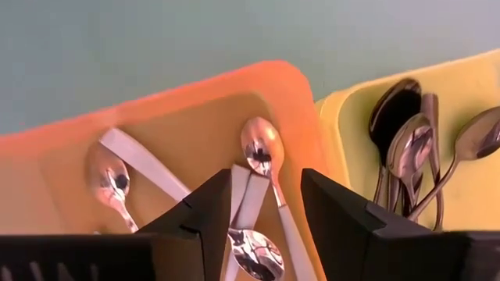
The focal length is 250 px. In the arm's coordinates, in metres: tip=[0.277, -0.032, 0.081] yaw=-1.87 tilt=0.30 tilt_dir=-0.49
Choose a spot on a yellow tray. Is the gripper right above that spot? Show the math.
Yellow tray: at (352, 109)
Where the gripper would land: (256, 157)
Offset right in the picture ≈ 0.076 m
Offset up in the picture ≈ 0.037 m
Picture right, in the arm's axes = (cos(yaw), sin(yaw)) = (cos(-1.87), sin(-1.87)) = (-0.295, -0.956)
Picture up, in the arm's axes = (-sin(yaw), cos(yaw)) = (0.956, -0.295)
Move = offset right × picture right + offset up × picture up = 0.076 × (-0.295, -0.956) + 0.037 × (0.956, -0.295) = (0.013, -0.084) m
Goal = tip + move = (0.277, -0.032) + (0.013, -0.084) = (0.290, -0.116) m
Length of the move = √(0.013² + (-0.084)²) = 0.085 m
Lined up (within 0.02 m)? 0.085 ≥ 0.02, so no
